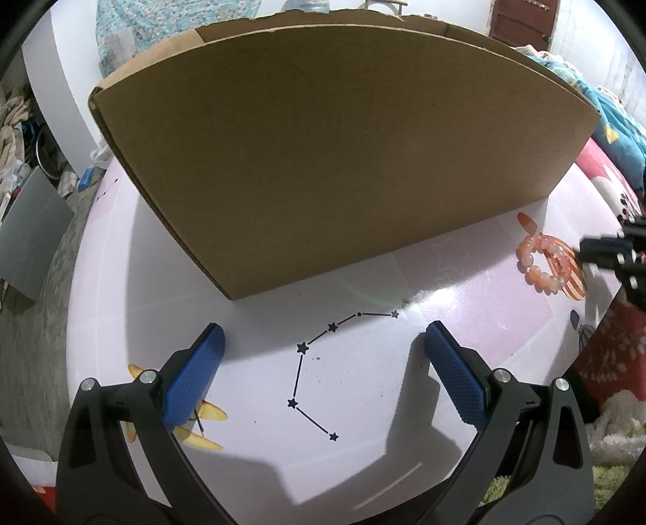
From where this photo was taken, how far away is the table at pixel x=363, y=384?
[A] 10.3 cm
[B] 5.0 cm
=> A
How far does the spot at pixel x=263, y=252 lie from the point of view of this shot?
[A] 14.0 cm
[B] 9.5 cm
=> B
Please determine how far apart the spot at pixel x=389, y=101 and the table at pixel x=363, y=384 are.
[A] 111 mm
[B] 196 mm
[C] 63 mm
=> A
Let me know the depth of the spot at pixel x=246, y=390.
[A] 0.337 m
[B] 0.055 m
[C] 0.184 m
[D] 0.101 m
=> D
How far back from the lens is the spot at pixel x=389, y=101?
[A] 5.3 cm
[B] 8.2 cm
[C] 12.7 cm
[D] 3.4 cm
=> A
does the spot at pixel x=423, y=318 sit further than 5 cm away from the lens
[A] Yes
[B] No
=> A
